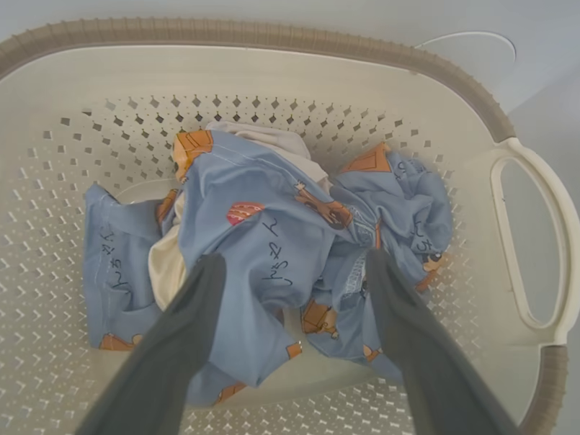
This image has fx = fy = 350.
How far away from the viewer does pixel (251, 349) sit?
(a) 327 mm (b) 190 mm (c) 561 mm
b
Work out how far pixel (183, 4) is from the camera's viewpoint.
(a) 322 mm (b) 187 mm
b
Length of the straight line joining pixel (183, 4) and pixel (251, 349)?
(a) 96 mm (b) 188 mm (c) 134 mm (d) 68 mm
b
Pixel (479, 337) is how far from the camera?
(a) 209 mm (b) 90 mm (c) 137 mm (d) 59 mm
a
